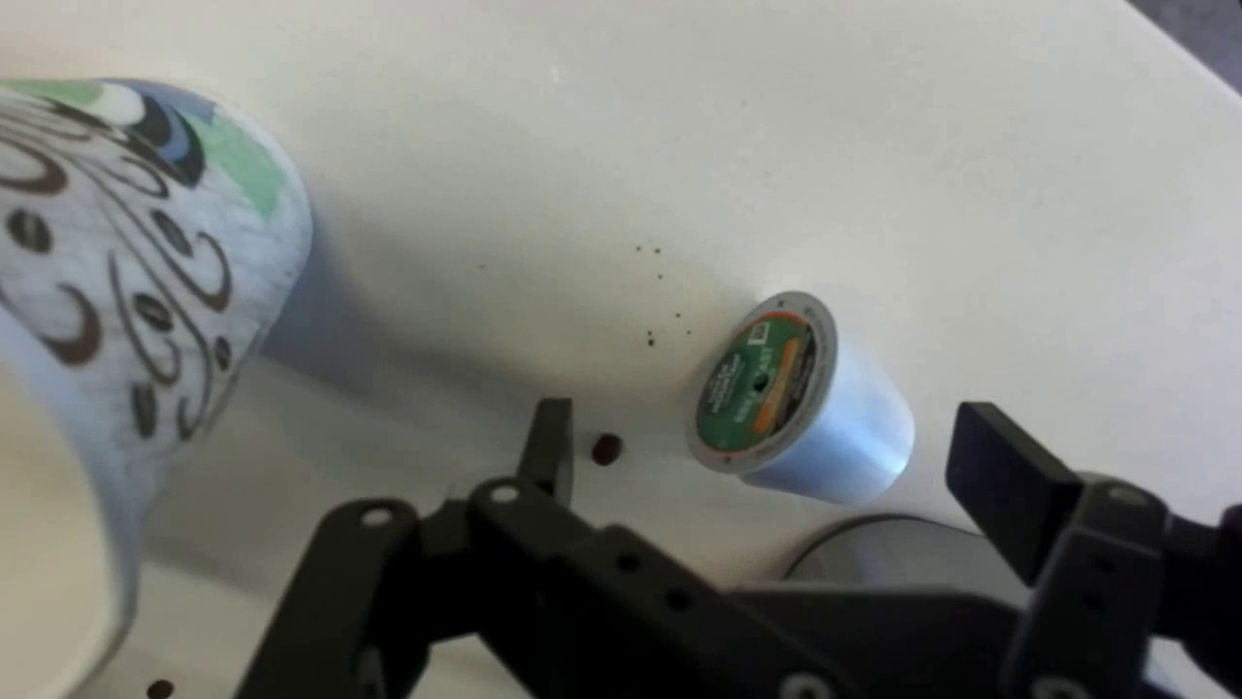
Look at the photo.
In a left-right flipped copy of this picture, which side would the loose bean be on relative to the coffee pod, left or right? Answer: right
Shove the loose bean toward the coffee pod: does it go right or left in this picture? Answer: right
